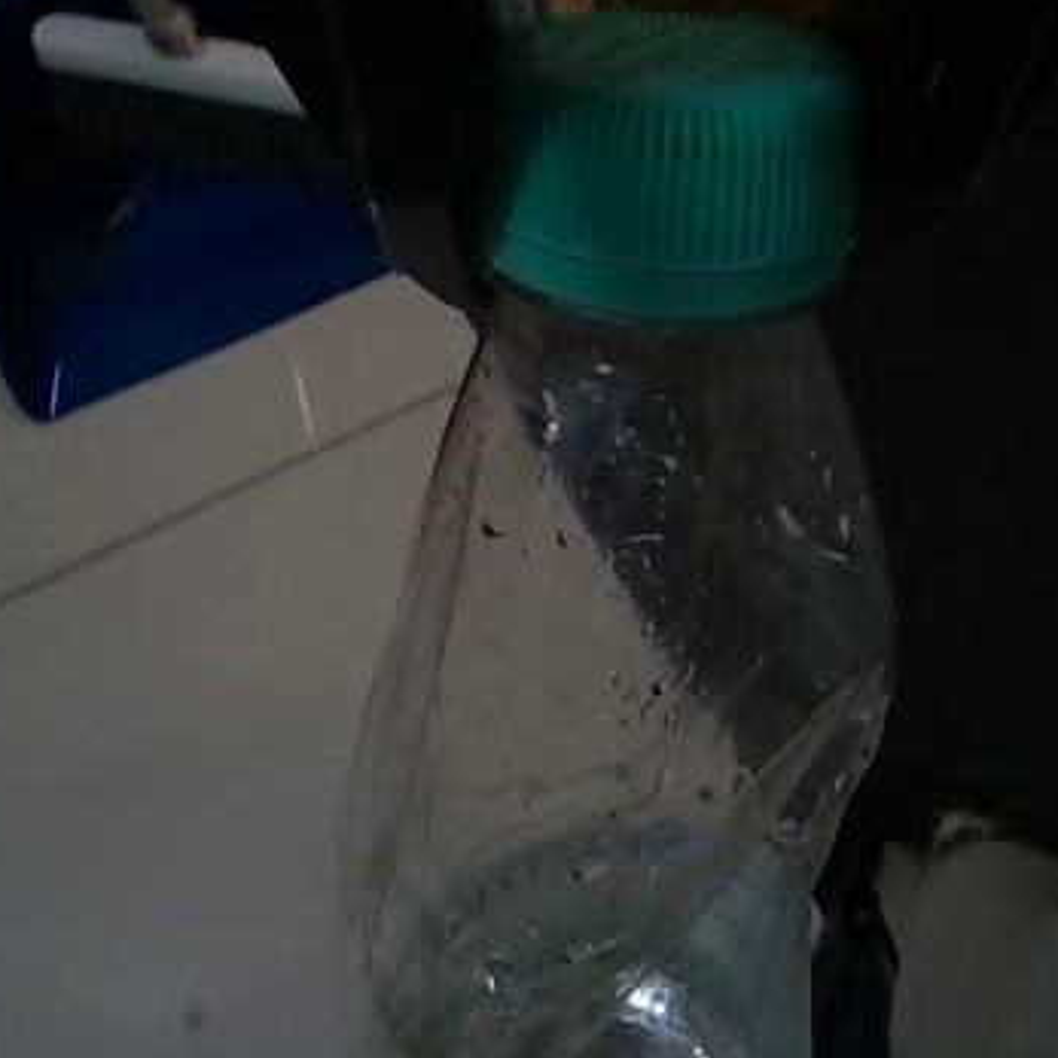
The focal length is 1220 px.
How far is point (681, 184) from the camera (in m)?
0.08
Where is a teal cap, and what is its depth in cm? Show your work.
Location: (675, 157)
Opposite edges: (497, 156), (853, 179)
Apparent span = sqrt((853 - 497)^2 + (179 - 156)^2) = 357 px
Actual span: about 2.4 cm
Distance = focal length * actual span / apparent span = 1220 * 2.4 / 357 = 8.2 cm
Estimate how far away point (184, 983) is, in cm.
56.3
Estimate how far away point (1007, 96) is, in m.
0.08
